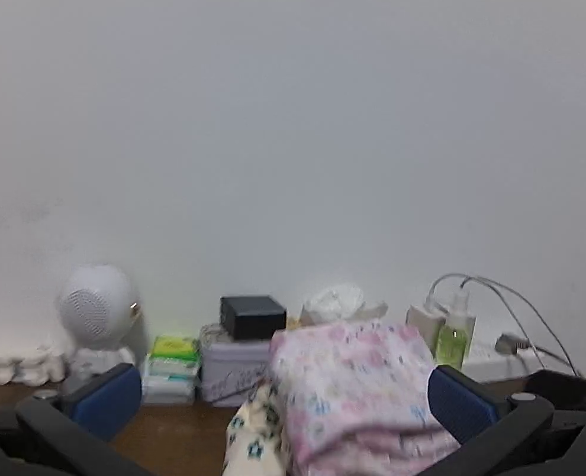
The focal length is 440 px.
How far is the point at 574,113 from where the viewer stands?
53.7 centimetres

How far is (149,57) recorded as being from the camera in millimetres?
415

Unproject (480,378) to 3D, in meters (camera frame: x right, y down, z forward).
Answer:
(0.233, 0.170, 0.488)

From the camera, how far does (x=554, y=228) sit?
55.2 centimetres

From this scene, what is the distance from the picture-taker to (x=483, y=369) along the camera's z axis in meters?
0.489

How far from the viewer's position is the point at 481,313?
52.4 cm

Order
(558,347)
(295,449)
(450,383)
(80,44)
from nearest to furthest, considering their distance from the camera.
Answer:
(450,383)
(295,449)
(80,44)
(558,347)

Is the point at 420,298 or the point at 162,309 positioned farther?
the point at 420,298

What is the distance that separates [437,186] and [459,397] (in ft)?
1.383

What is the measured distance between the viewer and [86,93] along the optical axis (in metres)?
0.406

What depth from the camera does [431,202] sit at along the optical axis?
0.503 m

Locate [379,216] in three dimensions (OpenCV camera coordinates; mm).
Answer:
(98, -24, 491)

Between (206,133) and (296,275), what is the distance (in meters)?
0.180

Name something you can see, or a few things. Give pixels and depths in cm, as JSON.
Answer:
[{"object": "folded pink floral garment", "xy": [355, 399], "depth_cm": 25.5}, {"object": "black box", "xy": [253, 316], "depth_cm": 42.5}, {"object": "white round speaker", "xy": [97, 310], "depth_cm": 37.4}]

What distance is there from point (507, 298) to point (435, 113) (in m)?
0.264

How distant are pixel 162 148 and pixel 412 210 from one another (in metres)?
0.287

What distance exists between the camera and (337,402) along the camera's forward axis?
0.251 meters

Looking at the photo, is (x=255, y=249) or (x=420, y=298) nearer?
(x=255, y=249)
